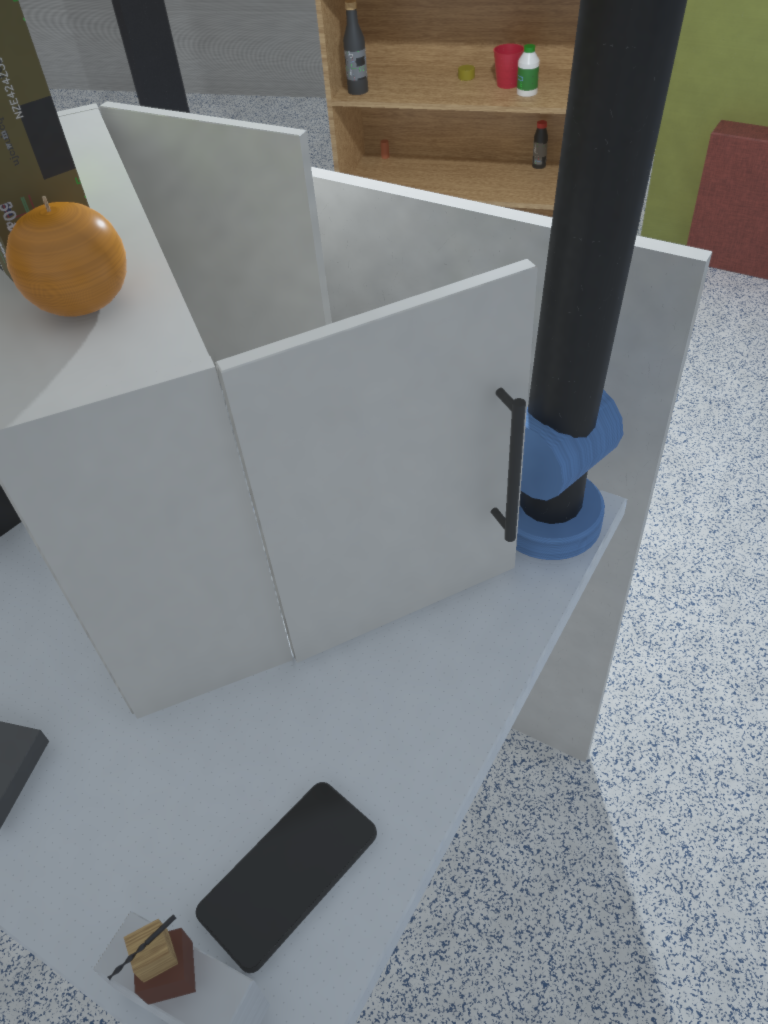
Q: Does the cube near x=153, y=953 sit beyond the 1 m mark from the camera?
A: no
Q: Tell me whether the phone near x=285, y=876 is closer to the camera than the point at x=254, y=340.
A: yes
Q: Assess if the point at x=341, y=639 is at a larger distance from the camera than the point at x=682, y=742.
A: no
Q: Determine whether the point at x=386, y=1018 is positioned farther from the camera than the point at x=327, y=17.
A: no
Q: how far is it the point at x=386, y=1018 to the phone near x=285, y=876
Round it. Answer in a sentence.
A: Between the point at x=386, y=1018 and the phone near x=285, y=876, the distance is 0.81 m.
